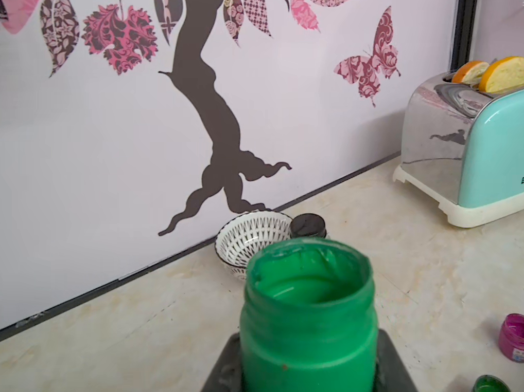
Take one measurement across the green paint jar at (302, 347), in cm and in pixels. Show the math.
Physical size ≈ 3.0 cm
Endpoints: (241, 347), (376, 347)
Apparent size = 376 − 241 = 135 px
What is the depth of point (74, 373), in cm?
37.8
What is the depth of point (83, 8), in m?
0.411
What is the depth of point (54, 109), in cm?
42.5
